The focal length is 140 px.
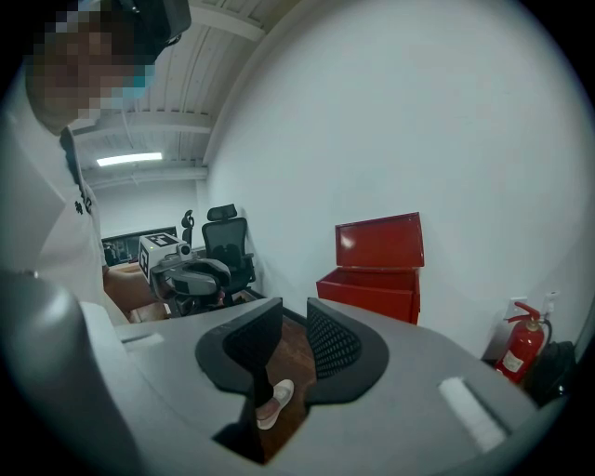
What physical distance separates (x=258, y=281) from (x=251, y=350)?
1.55 meters

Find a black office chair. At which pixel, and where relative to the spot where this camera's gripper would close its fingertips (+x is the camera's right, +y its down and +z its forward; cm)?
[224, 244], offset (-89.0, 5.5, 147.7)

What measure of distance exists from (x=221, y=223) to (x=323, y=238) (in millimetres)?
1383

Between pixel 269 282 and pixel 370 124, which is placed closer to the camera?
pixel 370 124

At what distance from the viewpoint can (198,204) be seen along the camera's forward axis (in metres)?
3.37

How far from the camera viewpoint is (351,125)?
588 millimetres

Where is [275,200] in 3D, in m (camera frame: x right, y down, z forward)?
(-0.187, -0.291, 1.114)

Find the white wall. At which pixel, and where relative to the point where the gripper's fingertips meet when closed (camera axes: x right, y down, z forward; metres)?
(390, 122), offset (0.416, -0.558, 0.346)

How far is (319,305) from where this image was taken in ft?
0.31

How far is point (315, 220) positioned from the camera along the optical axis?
0.84 meters

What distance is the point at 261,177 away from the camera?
1.24m

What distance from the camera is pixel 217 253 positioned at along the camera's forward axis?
1556 millimetres

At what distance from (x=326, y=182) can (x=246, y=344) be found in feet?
2.62

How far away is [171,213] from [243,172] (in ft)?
10.16

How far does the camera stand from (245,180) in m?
1.49

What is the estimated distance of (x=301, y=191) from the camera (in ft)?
2.94

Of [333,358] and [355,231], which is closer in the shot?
[333,358]

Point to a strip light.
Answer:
(128, 159)

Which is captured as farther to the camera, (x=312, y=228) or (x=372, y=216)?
(x=312, y=228)

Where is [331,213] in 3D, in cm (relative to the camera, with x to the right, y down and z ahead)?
(18.0, -12.5, 75.3)
